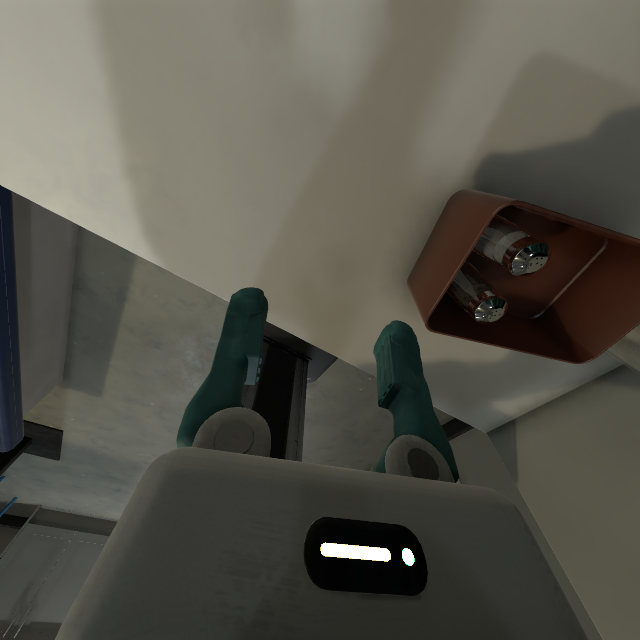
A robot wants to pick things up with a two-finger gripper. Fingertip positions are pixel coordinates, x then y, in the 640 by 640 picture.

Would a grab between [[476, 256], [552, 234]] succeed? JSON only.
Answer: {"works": true}

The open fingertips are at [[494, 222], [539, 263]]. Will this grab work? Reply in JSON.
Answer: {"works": true}

